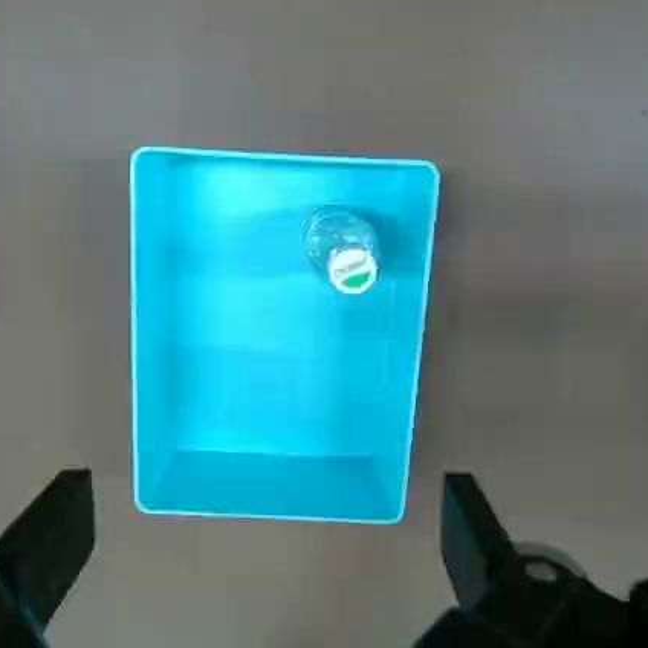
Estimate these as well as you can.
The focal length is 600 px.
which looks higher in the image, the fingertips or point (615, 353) Point (615, 353)
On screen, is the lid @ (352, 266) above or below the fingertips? Above
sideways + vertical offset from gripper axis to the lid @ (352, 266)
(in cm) 3.8 centimetres to the right, 3.4 centimetres up
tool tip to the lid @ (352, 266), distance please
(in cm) Roughly 25.9 centimetres
